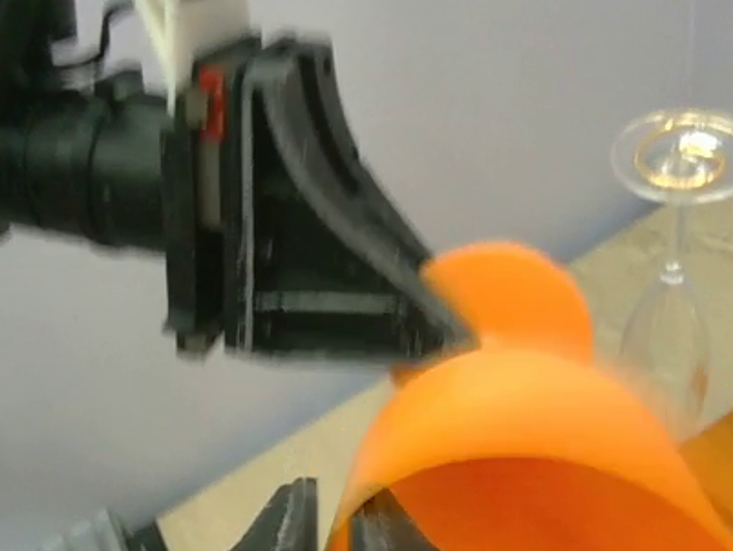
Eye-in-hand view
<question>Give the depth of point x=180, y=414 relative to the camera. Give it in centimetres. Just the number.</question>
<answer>74.6</answer>
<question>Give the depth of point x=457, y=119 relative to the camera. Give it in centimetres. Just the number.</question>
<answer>73.9</answer>
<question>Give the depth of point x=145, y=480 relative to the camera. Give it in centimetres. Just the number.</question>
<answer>76.3</answer>
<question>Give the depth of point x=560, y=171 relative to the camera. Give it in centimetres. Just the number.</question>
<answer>83.2</answer>
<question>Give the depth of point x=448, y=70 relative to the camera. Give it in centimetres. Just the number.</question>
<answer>71.0</answer>
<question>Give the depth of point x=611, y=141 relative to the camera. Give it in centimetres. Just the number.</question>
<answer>84.7</answer>
